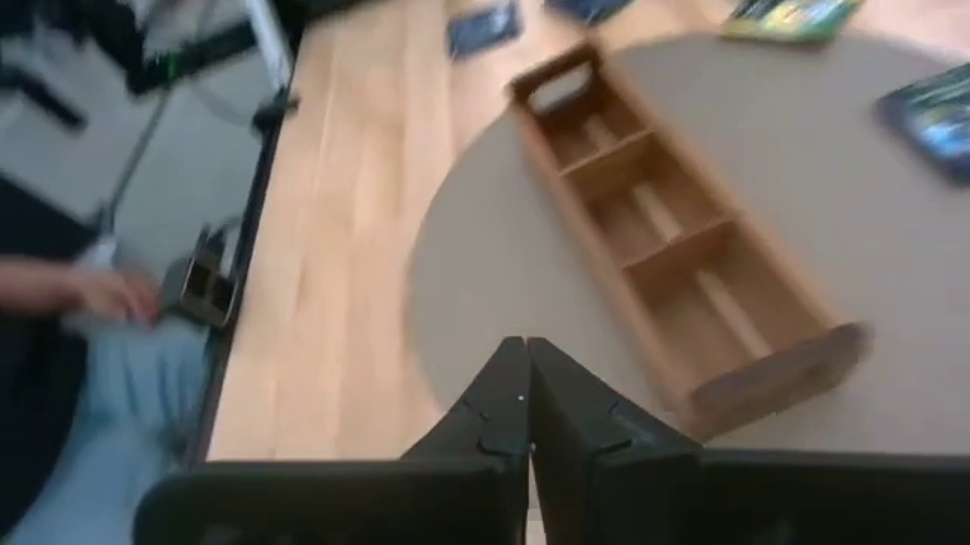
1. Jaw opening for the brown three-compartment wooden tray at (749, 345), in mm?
About 82 millimetres
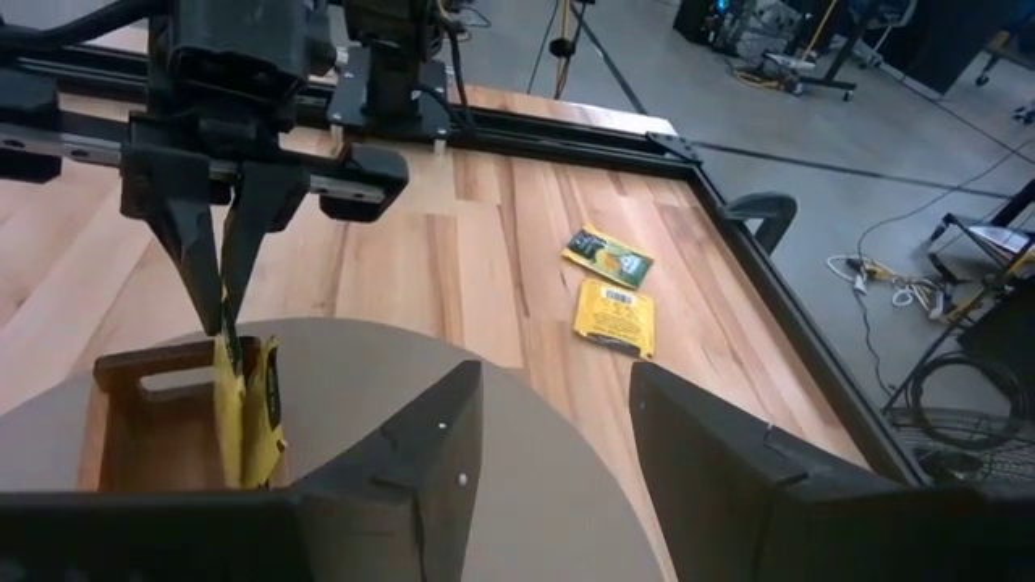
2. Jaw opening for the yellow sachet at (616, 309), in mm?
About 65 millimetres
